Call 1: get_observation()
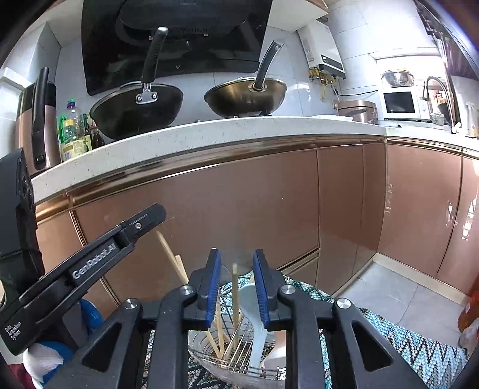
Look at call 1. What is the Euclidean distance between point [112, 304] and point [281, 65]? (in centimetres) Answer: about 143.4 cm
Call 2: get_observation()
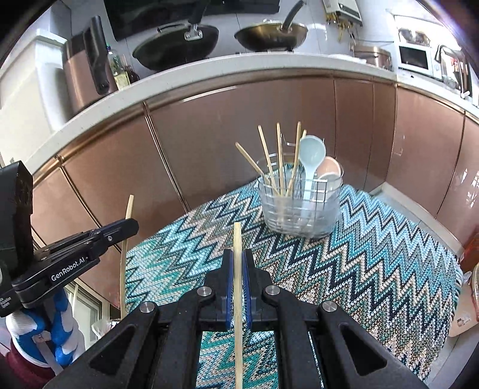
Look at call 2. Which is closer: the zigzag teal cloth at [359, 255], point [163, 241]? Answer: the zigzag teal cloth at [359, 255]
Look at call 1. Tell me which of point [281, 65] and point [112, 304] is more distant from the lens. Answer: point [281, 65]
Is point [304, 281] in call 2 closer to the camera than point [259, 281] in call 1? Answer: no
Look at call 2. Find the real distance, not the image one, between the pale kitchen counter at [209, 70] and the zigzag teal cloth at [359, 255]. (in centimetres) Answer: about 47.7 cm
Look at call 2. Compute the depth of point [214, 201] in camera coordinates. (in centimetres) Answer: about 47.9 cm
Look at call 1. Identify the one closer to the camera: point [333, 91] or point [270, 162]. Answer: point [270, 162]
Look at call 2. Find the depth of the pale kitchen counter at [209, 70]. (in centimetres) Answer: about 31.2 cm
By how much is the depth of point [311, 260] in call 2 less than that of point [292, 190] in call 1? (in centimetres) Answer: 13.0 cm
